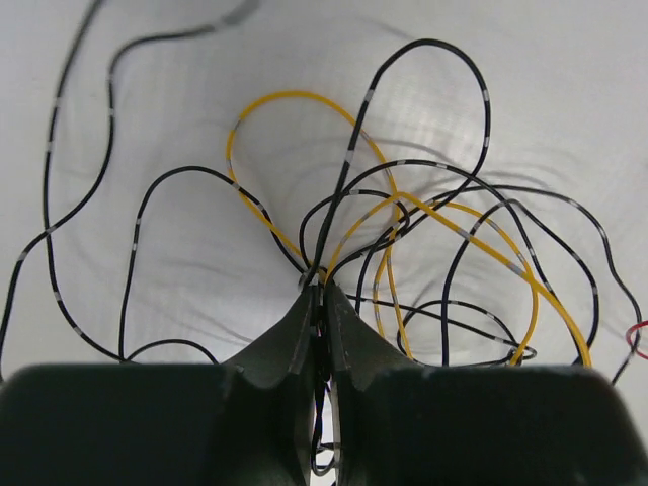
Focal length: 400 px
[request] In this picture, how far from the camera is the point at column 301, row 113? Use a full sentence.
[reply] The point at column 301, row 113 has a depth from the camera of 5.0 inches.
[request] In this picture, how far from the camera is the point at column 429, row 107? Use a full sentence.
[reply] Seen from the camera, the point at column 429, row 107 lies at a depth of 5.0 inches.
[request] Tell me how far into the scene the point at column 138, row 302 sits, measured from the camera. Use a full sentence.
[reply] By my estimate, the point at column 138, row 302 is 6.1 inches from the camera.
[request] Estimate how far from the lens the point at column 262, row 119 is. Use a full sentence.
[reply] The scene depth at the point at column 262, row 119 is 5.0 inches.
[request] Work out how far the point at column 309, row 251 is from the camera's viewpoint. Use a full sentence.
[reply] From the lens, the point at column 309, row 251 is about 5.8 inches away.
